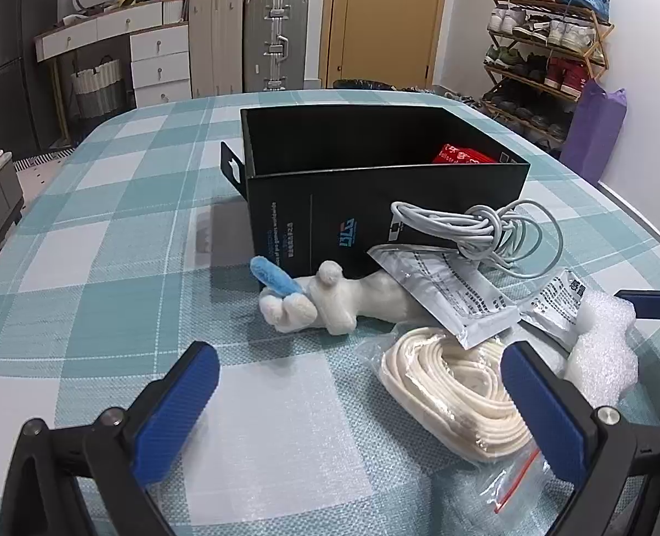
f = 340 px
Assess if the black box at (385,188) is at a larger distance from the camera than the desk at (106,265). True or false?
False.
Assess if the spot at (172,314) is at a larger distance from the camera than the spot at (611,129). True or false?
False.
Assess if the spot at (410,523) is at a larger distance from the camera than the plush toy at (328,301). True or false?
False.
Assess if the spot at (433,145) is at a larger distance from the camera than the spot at (592,78). True or false?
False.
Assess if the spot at (159,123) is at a larger distance from the camera than the spot at (158,141). True or false?
True.
